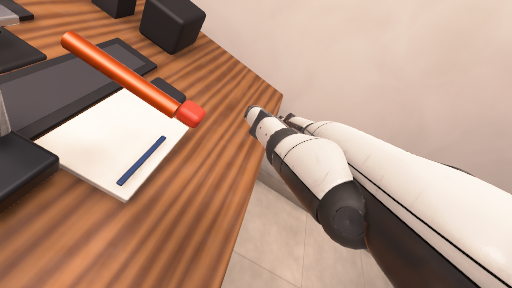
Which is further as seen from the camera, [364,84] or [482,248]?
[364,84]

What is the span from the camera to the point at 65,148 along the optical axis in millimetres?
386

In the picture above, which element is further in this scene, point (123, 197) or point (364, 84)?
point (364, 84)

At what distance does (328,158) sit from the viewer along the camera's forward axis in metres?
0.111

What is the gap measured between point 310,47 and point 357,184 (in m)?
1.102

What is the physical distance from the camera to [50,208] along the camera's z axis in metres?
0.343

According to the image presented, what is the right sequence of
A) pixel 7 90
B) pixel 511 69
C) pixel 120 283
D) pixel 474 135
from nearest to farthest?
pixel 120 283
pixel 7 90
pixel 511 69
pixel 474 135

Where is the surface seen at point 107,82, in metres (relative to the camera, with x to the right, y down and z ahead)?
(-0.353, -0.146, 0.519)

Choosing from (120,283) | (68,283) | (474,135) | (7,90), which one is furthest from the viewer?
(474,135)

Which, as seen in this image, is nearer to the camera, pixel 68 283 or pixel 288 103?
pixel 68 283

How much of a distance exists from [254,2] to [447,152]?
4.260ft

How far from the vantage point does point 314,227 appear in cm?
172.3

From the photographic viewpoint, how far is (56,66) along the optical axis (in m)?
0.471

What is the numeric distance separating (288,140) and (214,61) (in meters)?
0.823

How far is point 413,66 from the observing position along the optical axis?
1004mm

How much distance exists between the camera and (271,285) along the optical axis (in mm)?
1257

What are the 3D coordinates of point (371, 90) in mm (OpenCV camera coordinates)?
(589, -273, 1113)

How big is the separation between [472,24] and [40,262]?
1439mm

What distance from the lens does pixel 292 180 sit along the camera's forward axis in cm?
12.3

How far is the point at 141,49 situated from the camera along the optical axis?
674mm

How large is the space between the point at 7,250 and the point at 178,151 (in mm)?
307

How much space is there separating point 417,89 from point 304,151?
1.232m

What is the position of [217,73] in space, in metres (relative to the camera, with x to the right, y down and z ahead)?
(-0.147, -0.269, 0.833)
